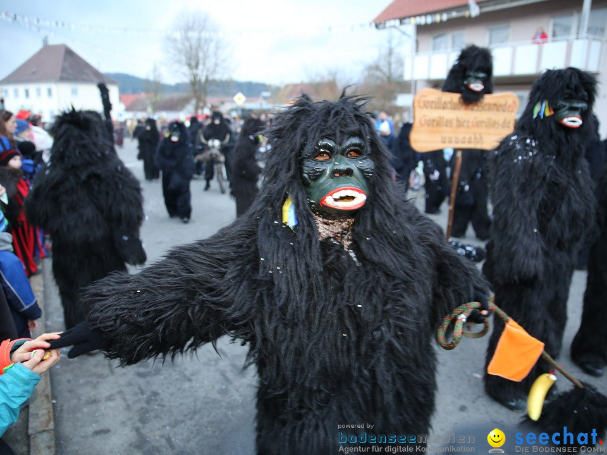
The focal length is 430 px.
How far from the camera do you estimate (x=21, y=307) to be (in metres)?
2.87

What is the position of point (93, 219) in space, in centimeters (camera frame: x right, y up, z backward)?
(-183, 7, -373)

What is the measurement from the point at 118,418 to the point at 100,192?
6.14 ft

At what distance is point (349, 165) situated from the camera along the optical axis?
1.78 m

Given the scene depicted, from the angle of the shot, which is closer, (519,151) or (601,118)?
(519,151)

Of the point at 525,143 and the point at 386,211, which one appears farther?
the point at 525,143

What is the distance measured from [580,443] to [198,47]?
2675 cm

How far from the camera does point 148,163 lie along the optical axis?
46.6ft

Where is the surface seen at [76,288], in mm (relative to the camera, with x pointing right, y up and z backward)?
(-2048, -551, -3866)

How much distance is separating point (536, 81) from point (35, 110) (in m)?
59.7

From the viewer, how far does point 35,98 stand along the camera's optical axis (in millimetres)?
51673

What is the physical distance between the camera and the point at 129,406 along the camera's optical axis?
3313 mm

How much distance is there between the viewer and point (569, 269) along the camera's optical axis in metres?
3.26

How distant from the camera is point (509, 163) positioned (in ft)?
10.6

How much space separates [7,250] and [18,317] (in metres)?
0.47

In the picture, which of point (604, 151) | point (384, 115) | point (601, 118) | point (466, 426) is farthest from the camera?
point (601, 118)

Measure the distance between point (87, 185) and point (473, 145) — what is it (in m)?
3.90

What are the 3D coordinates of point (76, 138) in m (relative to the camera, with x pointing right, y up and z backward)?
(-1.98, 0.77, -3.73)

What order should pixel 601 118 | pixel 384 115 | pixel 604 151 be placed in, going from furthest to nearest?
1. pixel 601 118
2. pixel 384 115
3. pixel 604 151

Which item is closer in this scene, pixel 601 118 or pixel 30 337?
pixel 30 337

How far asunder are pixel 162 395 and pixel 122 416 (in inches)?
13.5

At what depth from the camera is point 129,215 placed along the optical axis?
385cm

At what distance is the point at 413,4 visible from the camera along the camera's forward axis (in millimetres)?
20826
